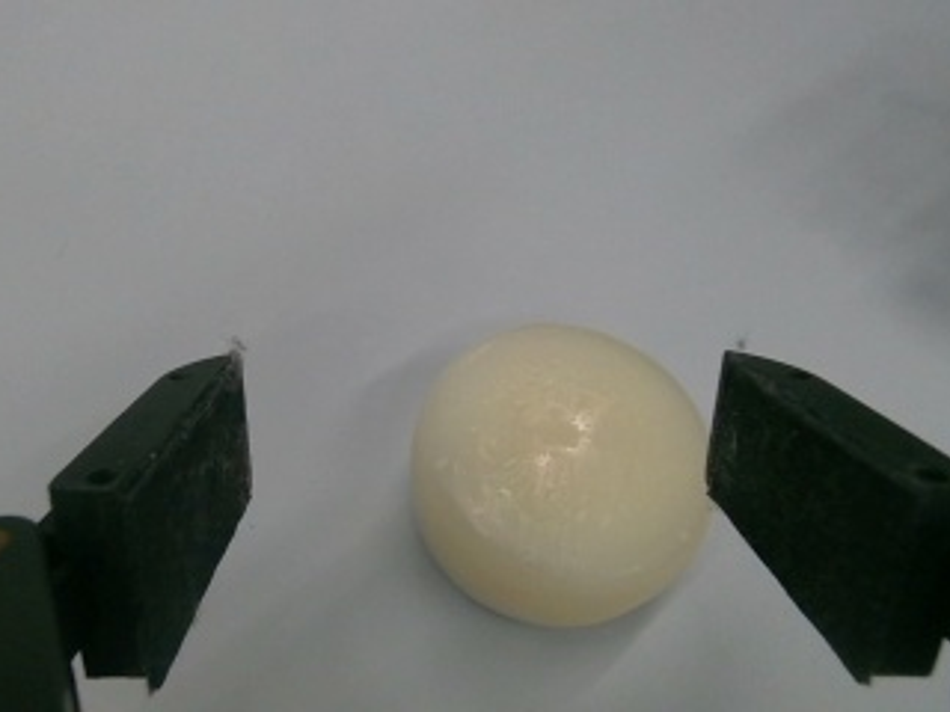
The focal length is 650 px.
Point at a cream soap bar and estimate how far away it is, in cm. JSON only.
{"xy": [556, 473], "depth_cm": 13.0}
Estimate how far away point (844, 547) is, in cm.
7.2
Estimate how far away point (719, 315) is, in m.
0.202
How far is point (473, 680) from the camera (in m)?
0.141
